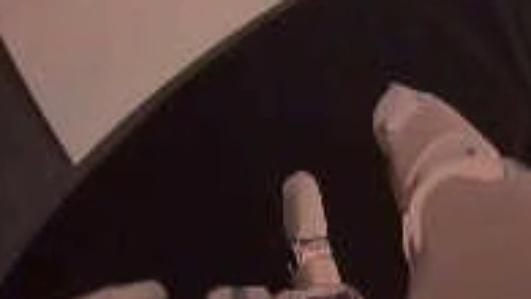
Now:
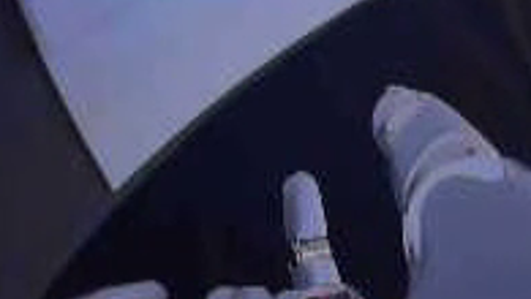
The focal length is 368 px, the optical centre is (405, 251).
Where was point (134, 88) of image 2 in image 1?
[91, 54]
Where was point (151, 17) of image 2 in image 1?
out of view
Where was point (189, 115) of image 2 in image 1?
[153, 85]
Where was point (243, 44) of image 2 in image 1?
[209, 11]
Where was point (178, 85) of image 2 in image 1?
[139, 52]
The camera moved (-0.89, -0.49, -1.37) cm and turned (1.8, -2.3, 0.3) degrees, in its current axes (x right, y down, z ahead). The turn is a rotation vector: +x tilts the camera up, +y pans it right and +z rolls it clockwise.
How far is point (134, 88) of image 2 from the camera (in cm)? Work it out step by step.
In image 1: (91, 54)
Lens distortion: too large to triangulate
Depth by eye ≈ 15.0 cm
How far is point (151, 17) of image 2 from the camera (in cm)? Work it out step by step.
In image 1: out of view, so can't triangulate
Depth by eye ≈ 12.8 cm
